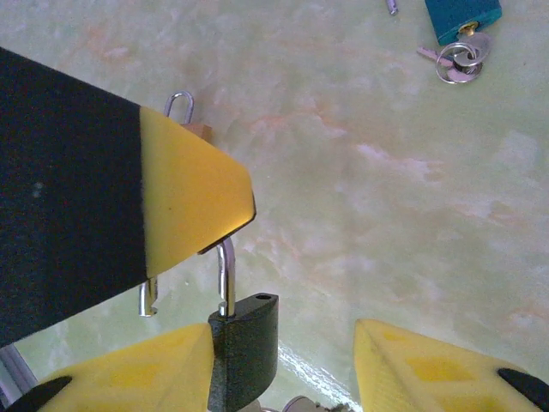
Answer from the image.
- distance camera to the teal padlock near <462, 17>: 13.9 cm
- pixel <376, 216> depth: 15.6 cm
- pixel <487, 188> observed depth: 13.6 cm
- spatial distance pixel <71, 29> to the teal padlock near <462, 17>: 33.9 cm
